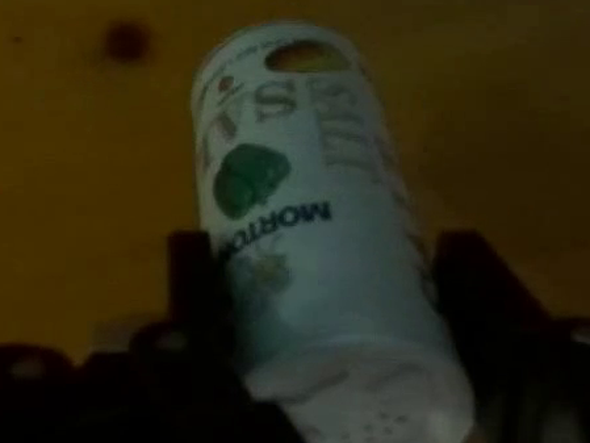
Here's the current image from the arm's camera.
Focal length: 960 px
- Is the surface at x=50, y=360 farther from the camera than the white bottle at x=301, y=142?
Options: No | Yes
- No
- Estimate the distance between the camera and the surface at x=97, y=16.
Options: 2.8 inches | 10.6 inches | 5.4 inches
- 10.6 inches
- Where along the depth axis is the surface at x=358, y=157, counting from the camera?
Options: 26.0 inches | 6.6 inches | 13.1 inches | 51.5 inches
- 6.6 inches
- Please report the distance between the lens and the surface at x=277, y=303.
Options: 5.8 inches | 11.4 inches | 22.5 inches
- 5.8 inches
